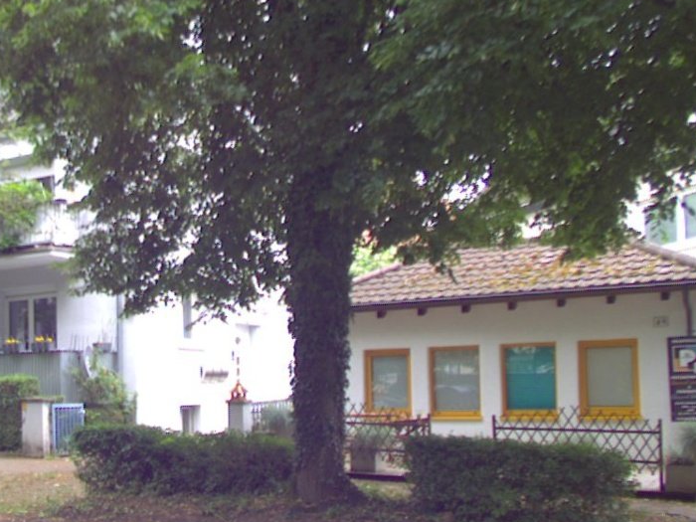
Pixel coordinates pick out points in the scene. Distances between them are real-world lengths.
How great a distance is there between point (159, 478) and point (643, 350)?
838cm

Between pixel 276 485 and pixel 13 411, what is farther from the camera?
pixel 13 411

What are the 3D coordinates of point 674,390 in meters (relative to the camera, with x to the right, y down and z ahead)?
(4.60, 1.87, 15.90)

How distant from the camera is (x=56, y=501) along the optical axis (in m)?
11.6

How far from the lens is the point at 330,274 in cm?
988

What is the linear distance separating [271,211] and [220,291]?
184 centimetres

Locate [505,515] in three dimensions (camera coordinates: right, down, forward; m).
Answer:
(1.33, 2.17, 9.07)

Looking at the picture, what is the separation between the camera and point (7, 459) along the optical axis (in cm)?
1695

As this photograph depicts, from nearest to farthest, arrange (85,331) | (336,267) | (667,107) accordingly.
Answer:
(336,267) → (667,107) → (85,331)

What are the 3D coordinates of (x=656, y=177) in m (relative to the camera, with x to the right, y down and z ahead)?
(2.63, -0.69, 9.84)

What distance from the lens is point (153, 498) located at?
10.6m

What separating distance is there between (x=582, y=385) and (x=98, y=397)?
8.58 m

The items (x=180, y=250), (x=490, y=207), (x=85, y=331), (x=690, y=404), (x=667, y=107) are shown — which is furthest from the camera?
(x=85, y=331)

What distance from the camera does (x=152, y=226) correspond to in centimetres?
1267

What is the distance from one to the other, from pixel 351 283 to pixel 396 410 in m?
7.91

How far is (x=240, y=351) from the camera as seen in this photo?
2400 centimetres

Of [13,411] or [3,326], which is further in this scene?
[3,326]

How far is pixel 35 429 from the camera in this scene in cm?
1673

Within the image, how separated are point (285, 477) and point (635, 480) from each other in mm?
3411

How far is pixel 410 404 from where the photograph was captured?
1742cm

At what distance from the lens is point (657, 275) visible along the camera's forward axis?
1609 centimetres

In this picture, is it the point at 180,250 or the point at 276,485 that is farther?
the point at 180,250

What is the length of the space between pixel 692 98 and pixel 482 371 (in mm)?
7670
